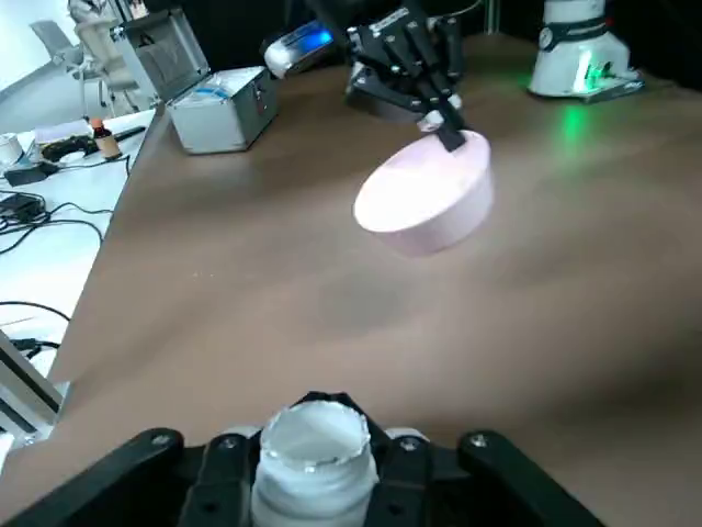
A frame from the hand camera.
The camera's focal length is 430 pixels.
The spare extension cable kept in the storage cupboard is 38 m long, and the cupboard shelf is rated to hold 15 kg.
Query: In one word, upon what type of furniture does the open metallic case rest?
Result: Table
Query: Is pixel 213,24 further back in the scene than pixel 325,161?
Result: yes
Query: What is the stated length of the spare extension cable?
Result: The spare extension cable is stated to be 38 m long.
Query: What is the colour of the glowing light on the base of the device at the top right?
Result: Bright green
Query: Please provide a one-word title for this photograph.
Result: Robotics
Query: What distance is the point at 313,455 from the camera at?
Result: 0.100 metres
